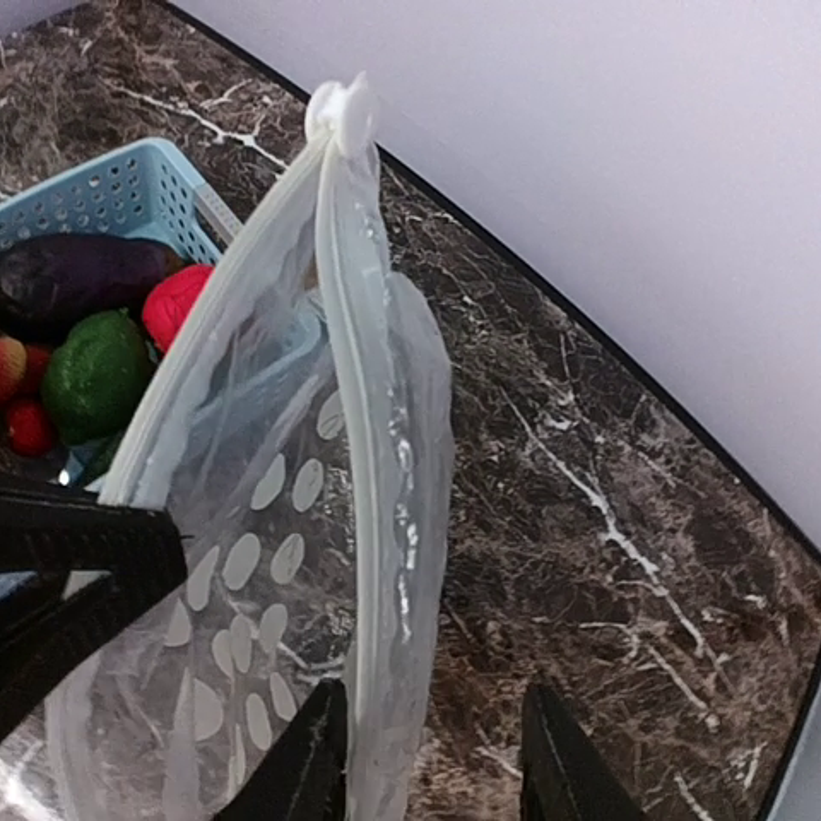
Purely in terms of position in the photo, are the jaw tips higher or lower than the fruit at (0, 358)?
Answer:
lower
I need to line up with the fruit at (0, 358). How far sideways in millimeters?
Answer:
250 millimetres to the left
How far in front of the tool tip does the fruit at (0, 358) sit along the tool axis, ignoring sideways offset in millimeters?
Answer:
198 millimetres
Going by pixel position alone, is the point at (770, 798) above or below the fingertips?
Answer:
below
